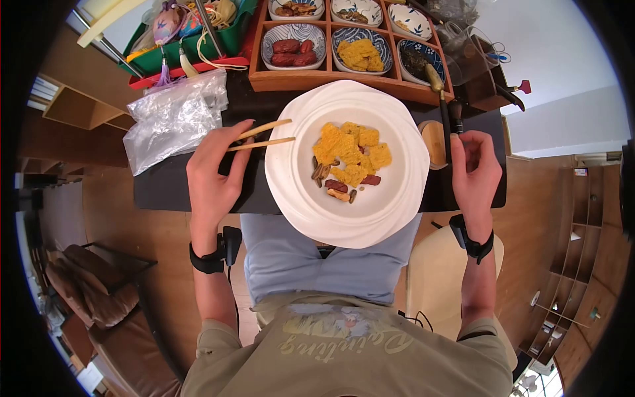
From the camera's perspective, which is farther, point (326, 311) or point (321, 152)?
point (326, 311)

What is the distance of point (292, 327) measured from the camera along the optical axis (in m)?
0.27

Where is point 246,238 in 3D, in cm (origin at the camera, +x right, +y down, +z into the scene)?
(-20.9, 11.9, 49.6)

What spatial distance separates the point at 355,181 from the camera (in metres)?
0.28

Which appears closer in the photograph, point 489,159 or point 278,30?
point 489,159

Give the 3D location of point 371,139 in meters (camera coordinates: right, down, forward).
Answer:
(0.062, -0.074, 0.274)

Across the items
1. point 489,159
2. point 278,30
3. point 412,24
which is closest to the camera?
point 489,159

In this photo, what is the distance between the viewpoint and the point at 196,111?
231mm

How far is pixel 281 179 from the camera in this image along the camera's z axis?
241 mm

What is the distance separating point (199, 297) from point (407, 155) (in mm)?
410

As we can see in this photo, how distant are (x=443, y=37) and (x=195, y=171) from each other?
523mm

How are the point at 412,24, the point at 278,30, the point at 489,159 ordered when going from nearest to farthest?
the point at 489,159
the point at 278,30
the point at 412,24

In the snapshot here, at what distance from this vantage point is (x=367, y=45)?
26.1 centimetres

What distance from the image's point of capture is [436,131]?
0.30 metres

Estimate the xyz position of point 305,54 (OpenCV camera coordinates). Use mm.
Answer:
(-30, -194, 239)

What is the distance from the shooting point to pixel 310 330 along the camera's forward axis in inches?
10.44

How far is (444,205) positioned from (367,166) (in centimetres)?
22.0

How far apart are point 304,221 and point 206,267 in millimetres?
170

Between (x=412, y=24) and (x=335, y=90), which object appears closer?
(x=335, y=90)

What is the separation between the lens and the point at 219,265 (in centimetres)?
26.4

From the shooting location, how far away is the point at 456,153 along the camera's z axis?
23.5 cm

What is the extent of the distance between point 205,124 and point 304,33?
0.21 m

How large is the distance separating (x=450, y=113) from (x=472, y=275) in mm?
313
